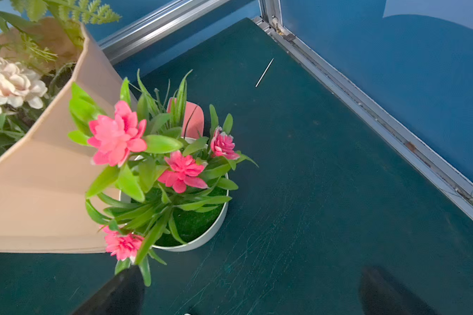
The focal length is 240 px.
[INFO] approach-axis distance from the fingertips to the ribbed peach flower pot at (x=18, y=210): 0.070 m
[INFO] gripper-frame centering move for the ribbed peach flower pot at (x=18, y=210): left: 0.165 m; down: 0.023 m
